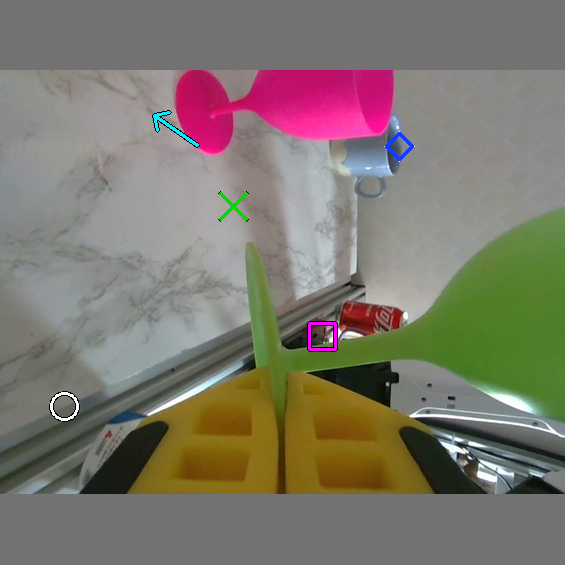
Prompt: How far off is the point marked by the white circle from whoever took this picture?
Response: Approximately 24.1 cm.

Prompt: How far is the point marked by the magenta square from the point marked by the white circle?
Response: Approximately 40.2 cm.

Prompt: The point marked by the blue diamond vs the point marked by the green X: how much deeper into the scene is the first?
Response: Approximately 19.0 cm.

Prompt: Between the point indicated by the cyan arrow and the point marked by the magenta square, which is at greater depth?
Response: The point marked by the magenta square.

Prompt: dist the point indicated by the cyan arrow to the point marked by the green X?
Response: Approximately 11.9 cm.

